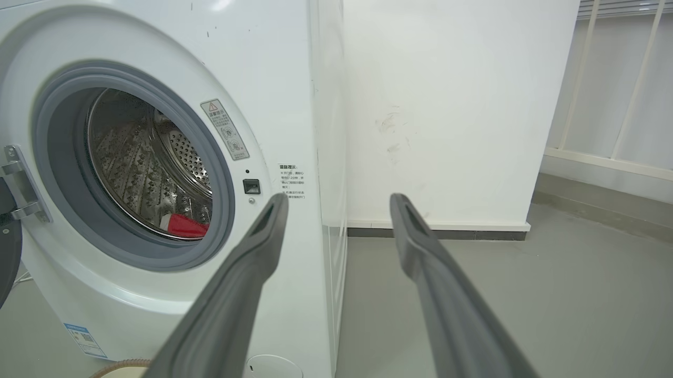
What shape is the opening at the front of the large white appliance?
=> The opening is round.
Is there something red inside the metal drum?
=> Yes, there is something red inside the drum.
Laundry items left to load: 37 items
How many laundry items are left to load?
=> There are 37 items left to load.
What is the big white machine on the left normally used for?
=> It is normally used for washing clothes.
Tell me the distance from the viewpoint to the white wall at pixel [446, 105].
=> 860mm
Between the white wall at pixel [446, 105] and pixel [327, 219], what's the distance?
=> 668mm
